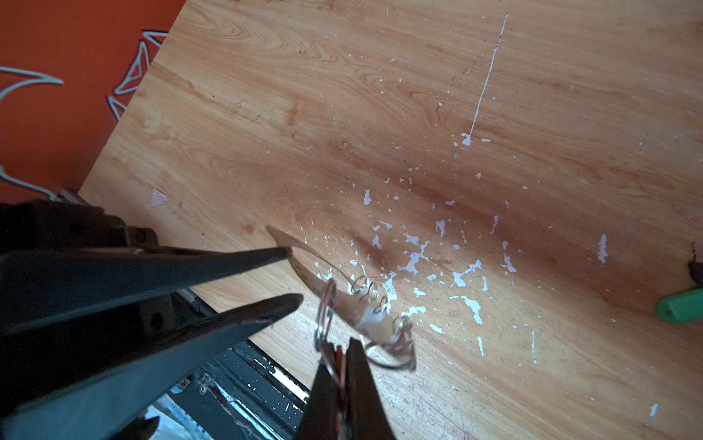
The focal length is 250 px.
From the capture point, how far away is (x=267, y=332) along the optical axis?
325 mm

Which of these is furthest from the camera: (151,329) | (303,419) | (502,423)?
(502,423)

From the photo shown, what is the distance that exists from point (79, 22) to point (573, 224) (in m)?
0.761

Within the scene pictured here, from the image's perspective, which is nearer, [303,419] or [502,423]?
[303,419]

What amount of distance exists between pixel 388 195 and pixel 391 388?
212mm

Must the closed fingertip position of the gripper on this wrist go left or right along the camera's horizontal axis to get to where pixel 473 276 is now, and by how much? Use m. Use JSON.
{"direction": "right", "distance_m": 0.148}

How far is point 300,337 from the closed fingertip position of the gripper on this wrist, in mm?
245

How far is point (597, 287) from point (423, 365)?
0.641 ft

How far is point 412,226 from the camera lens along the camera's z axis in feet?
1.005

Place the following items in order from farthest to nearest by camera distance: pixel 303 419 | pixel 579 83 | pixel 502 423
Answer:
pixel 579 83 > pixel 502 423 > pixel 303 419

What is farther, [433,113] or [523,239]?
[433,113]

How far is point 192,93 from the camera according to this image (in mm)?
428

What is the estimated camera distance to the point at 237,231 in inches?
14.24

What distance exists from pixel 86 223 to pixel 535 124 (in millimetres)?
407

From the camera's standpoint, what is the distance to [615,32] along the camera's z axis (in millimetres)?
291

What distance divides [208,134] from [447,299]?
16.61 inches

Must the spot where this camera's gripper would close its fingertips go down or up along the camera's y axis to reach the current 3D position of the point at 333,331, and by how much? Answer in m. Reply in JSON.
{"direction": "down", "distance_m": 0.085}

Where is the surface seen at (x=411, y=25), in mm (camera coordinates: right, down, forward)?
(97, -254, 354)

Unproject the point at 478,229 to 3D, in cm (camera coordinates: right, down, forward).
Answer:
(15.7, 1.6, 28.9)

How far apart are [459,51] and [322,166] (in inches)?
9.23

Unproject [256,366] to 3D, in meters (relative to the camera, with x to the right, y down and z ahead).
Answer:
(-0.116, 0.187, 0.325)

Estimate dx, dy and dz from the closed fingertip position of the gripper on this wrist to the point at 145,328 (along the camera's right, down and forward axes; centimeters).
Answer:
(-9.0, -0.3, 1.5)

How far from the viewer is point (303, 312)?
319mm

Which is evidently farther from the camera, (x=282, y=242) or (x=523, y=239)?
(x=282, y=242)

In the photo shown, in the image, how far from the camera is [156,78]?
453 mm

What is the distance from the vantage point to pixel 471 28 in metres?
0.332

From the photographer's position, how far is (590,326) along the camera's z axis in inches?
9.85
